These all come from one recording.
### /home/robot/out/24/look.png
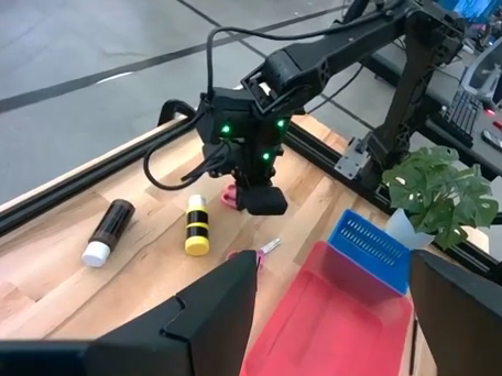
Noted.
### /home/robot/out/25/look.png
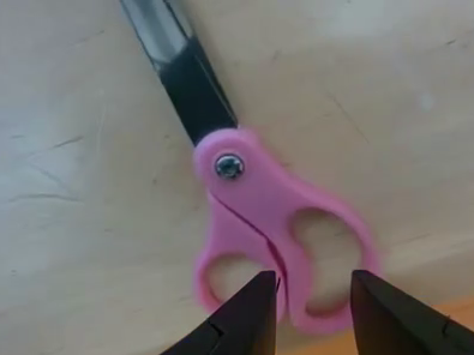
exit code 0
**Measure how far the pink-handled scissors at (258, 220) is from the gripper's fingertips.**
2.4 cm

